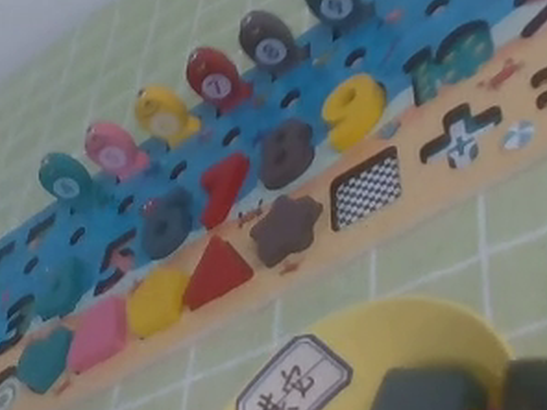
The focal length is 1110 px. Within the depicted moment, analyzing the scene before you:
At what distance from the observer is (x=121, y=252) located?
1.870 ft

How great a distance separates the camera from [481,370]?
1.080 feet

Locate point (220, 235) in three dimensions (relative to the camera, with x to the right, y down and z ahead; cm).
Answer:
(-2.4, 1.4, 51.3)

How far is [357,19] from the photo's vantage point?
545 mm

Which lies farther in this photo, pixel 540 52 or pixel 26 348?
pixel 26 348

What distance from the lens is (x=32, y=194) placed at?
71.1cm

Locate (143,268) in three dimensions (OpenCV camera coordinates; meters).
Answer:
(-0.064, 0.031, 0.544)

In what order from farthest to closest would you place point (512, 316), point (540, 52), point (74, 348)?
1. point (74, 348)
2. point (540, 52)
3. point (512, 316)

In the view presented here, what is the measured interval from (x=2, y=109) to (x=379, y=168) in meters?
0.48

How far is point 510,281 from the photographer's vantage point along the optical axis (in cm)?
38.2

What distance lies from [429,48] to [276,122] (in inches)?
3.35

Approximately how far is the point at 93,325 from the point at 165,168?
0.327 ft

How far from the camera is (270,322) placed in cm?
45.4

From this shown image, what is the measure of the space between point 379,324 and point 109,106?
40.6cm

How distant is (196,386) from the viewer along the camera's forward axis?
46.0cm

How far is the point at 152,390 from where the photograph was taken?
18.84 inches

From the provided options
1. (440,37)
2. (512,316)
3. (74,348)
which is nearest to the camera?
(512,316)

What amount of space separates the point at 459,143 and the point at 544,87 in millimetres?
36

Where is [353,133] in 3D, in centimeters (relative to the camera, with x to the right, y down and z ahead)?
(3.4, -3.1, 48.7)

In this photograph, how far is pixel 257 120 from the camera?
555mm

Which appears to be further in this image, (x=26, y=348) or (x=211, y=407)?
(x=26, y=348)

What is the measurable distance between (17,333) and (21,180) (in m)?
0.17
